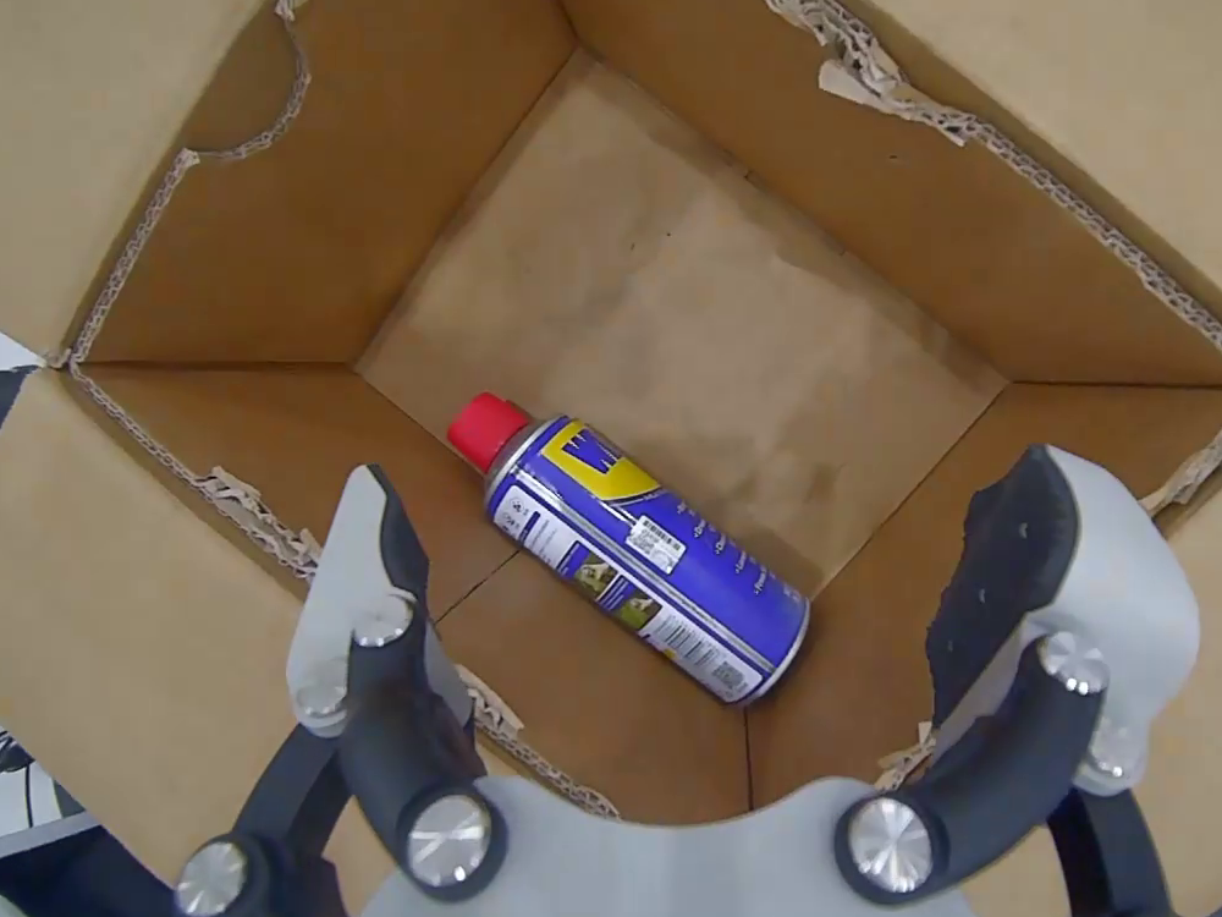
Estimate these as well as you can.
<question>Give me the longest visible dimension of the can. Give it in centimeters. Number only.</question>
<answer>19.6</answer>
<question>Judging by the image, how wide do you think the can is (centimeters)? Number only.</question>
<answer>6.3</answer>
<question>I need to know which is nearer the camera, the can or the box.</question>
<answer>box</answer>
